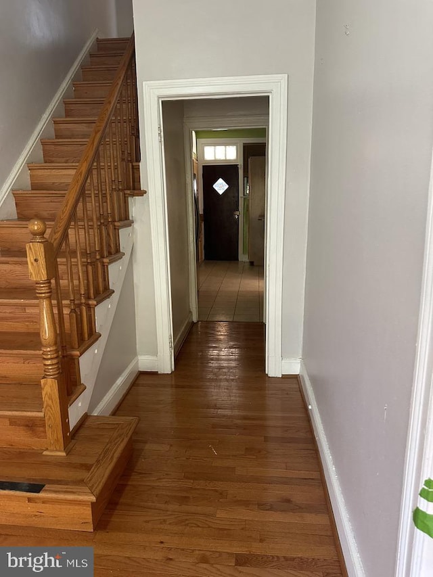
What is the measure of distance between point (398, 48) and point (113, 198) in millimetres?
1943

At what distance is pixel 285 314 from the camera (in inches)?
121

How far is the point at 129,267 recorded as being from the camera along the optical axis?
3.04 metres

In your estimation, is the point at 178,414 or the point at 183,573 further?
the point at 178,414

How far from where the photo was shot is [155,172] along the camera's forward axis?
2938mm

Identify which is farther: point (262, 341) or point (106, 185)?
point (262, 341)

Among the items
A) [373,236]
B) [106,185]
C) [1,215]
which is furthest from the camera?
[1,215]

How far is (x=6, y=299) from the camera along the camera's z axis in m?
2.32

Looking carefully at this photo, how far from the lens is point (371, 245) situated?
1281 millimetres

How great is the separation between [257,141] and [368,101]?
674 cm

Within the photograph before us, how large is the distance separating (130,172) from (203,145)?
542cm

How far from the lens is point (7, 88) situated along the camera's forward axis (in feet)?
9.96

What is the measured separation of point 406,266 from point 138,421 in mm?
1712

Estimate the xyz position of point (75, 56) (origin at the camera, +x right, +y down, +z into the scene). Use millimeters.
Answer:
(-1429, -2351, 4184)

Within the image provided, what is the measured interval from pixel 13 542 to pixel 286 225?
234 cm

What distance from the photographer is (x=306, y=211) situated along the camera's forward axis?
2891 mm

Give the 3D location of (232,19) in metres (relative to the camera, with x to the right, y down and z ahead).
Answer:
(0.10, -1.75, 2.68)

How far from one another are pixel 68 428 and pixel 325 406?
1.26m

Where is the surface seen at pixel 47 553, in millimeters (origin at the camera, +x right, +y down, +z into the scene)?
(-661, 1034, 1610)

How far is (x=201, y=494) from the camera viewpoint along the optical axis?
194 centimetres

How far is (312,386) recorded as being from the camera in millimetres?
2568

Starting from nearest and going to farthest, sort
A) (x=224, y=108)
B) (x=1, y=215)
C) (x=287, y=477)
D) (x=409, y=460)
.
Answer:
1. (x=409, y=460)
2. (x=287, y=477)
3. (x=1, y=215)
4. (x=224, y=108)

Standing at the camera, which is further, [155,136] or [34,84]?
[34,84]
